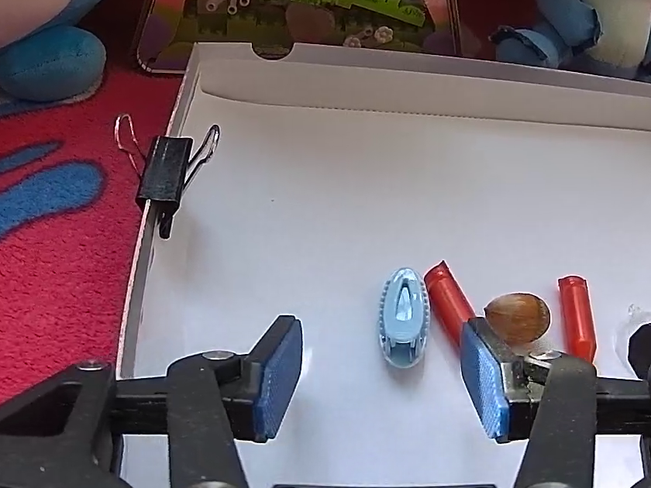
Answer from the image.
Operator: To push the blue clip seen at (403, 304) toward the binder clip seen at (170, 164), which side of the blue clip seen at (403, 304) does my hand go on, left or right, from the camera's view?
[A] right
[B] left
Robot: [A] right
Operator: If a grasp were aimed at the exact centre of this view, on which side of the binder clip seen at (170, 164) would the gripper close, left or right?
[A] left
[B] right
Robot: [B] right
